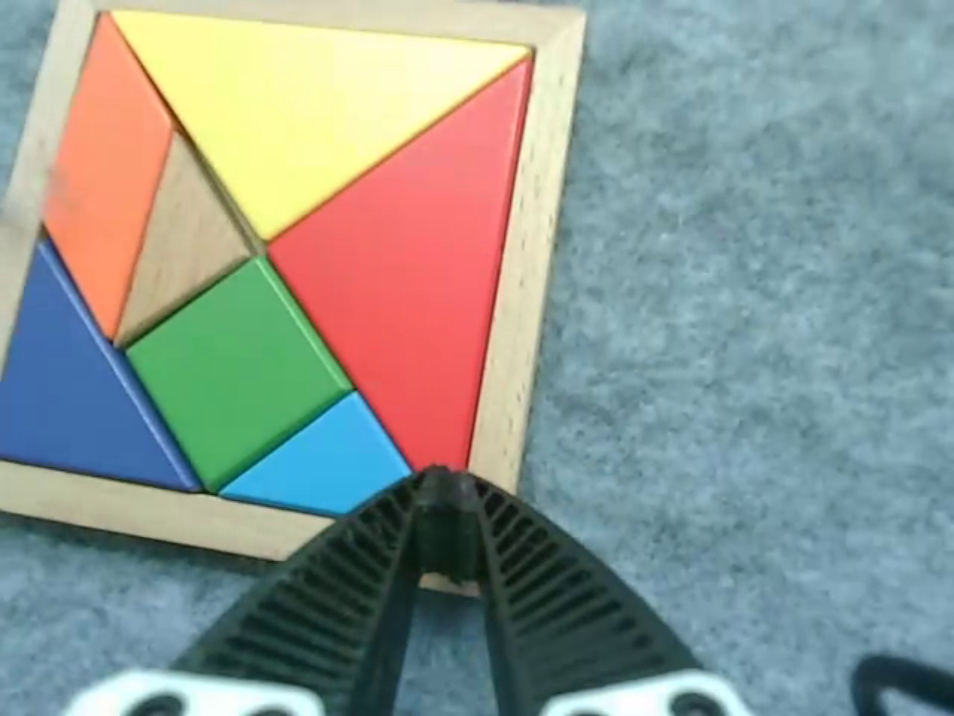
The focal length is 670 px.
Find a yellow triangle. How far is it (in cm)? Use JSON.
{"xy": [292, 108], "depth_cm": 14.1}
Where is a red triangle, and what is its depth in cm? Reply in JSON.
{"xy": [392, 267], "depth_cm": 13.3}
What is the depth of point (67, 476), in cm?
13.6
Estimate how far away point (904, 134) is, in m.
0.14
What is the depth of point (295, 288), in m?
0.14
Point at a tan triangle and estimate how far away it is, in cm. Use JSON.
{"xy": [194, 242], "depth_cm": 13.9}
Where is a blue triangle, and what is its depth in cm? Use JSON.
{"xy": [78, 413], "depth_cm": 13.7}
